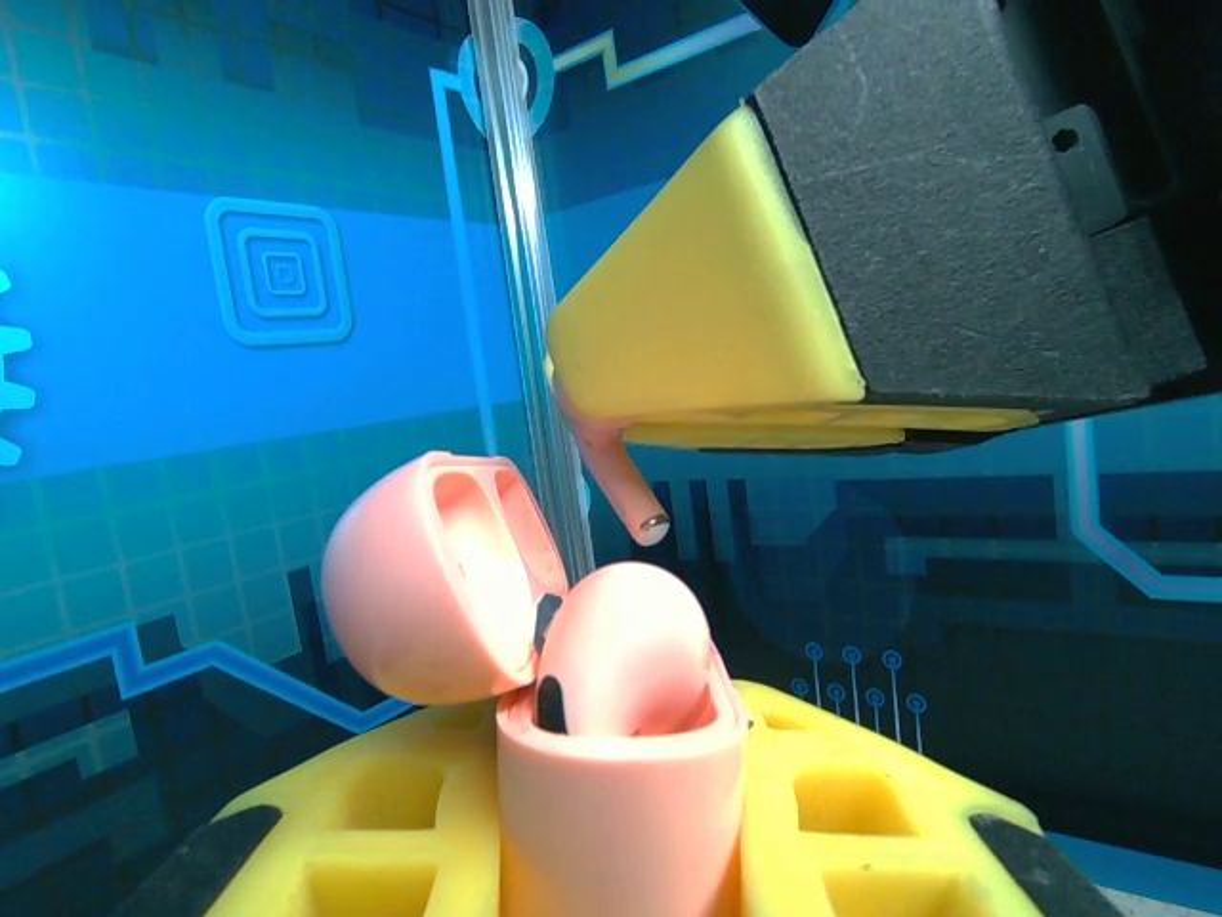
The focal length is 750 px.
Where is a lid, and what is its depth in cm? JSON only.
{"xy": [461, 625], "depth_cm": 6.1}
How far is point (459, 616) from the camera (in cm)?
6.0
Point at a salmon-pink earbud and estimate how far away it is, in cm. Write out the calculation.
Pixel: (625, 658)
Edges: (543, 649), (713, 649)
Span in the image = 713 - 543 = 170 px
Physical span ≈ 1.5 cm
Depth = focal length · physical span / span in the image = 750 · 1.5 / 170 = 6.6 cm
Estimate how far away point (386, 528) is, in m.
0.06
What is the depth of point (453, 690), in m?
0.06
